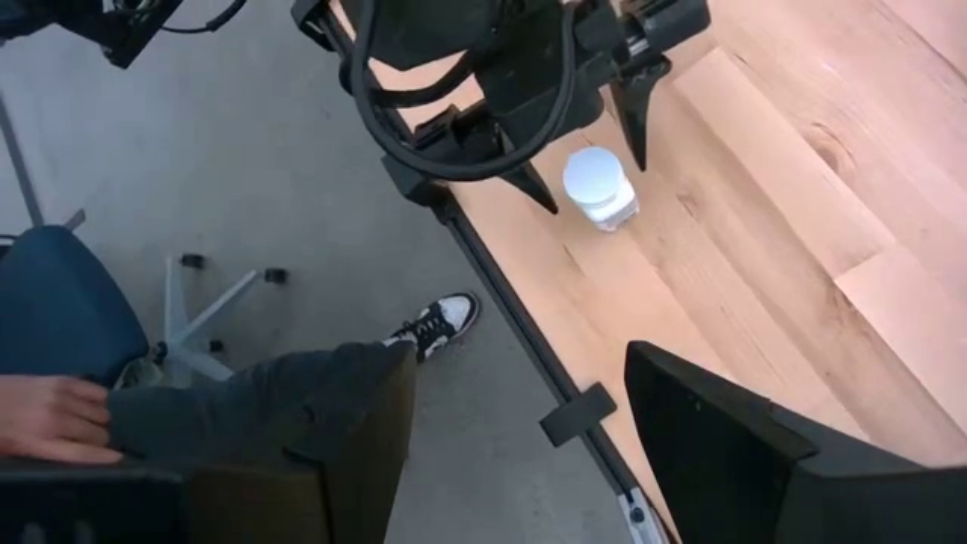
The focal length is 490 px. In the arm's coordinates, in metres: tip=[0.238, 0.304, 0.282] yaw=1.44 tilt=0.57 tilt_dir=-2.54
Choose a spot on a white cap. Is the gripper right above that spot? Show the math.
White cap: at (593, 171)
Where the gripper would land: (643, 318)
Gap right in the picture ≈ -0.023 m
Gap up in the picture ≈ 0.099 m
Picture right, in the arm's axes = (cos(yaw), sin(yaw)) = (cos(1.44), sin(1.44)) = (0.130, 0.991)
Picture up, in the arm's axes = (-sin(yaw), cos(yaw)) = (-0.991, 0.130)
Move = gap right * picture right + gap up * picture up = -0.023 * (0.130, 0.991) + 0.099 * (-0.991, 0.130) = (-0.101, -0.010) m
Goal = tip + move = (0.238, 0.304) + (-0.101, -0.010) = (0.137, 0.294) m
Length of the move = sqrt((-0.101)^2 + (-0.010)^2) = 0.101 m
Lined up (within 0.02 m)? 0.101 >= 0.02, so no
